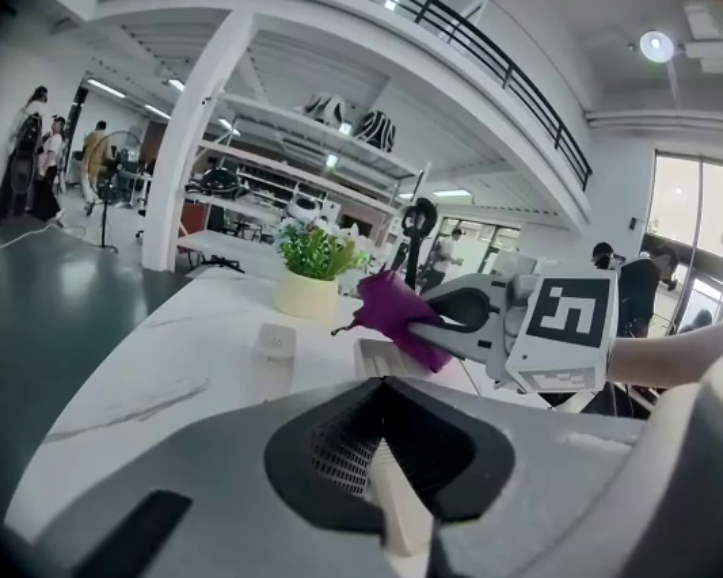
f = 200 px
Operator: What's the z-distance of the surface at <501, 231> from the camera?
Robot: 381.3 centimeters
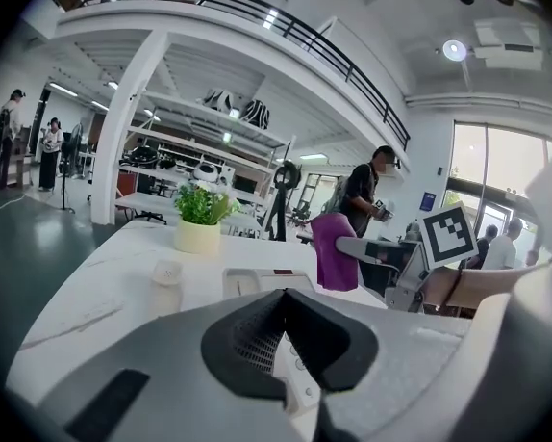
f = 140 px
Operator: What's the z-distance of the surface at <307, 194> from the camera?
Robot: 508.3 centimeters
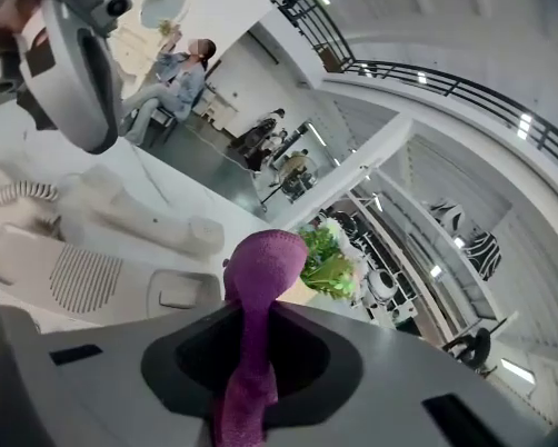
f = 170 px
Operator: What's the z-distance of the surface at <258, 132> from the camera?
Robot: 377.3 centimeters
